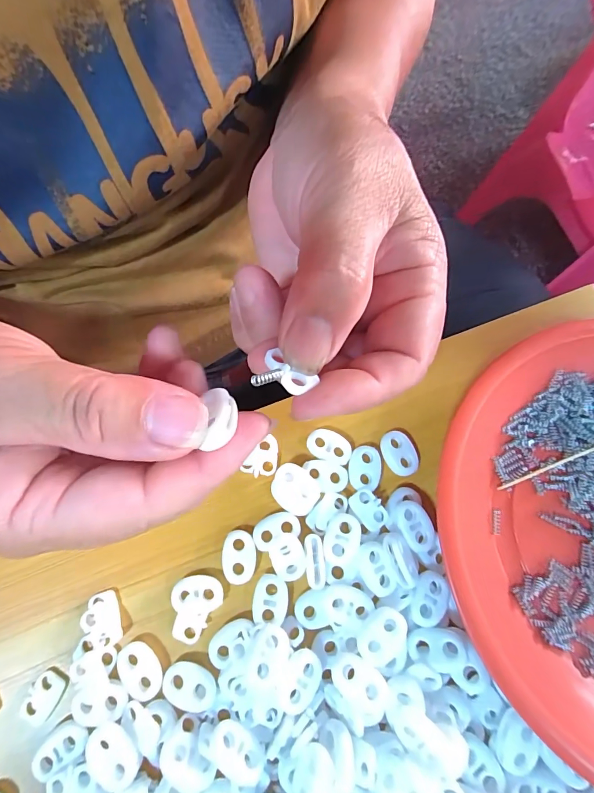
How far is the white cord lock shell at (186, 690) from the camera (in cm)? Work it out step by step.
Endpoints: (162, 687), (217, 687)
Physical size ≈ 2.2 cm
Size in pixels = 217 - 162 = 55 px
Focal length ≈ 380 px
Depth = focal length * physical size / size in pixels = 380 * 2.2 / 55 = 15.2 cm
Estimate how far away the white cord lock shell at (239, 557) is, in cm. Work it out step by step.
Endpoints: (239, 529), (239, 585)
Physical size ≈ 2.6 cm
Size in pixels = 585 - 529 = 56 px
Depth = focal length * physical size / size in pixels = 380 * 2.6 / 56 = 17.6 cm
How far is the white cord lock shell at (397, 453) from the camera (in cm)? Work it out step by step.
Endpoints: (388, 431), (410, 475)
Physical size ≈ 2.4 cm
Size in pixels = sqrt((410 - 388)^2 + (475 - 431)^2) = 49 px
Depth = focal length * physical size / size in pixels = 380 * 2.4 / 49 = 18.6 cm
